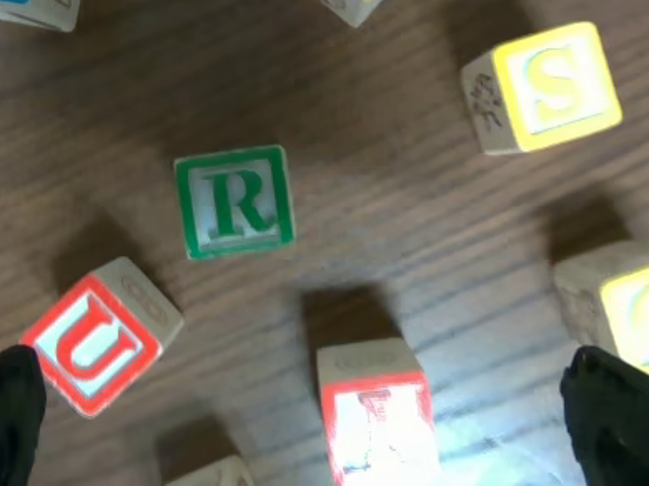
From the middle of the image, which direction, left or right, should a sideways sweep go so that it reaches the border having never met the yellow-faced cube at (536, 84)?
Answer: Left
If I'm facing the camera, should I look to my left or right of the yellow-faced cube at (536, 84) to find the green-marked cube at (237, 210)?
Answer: Right
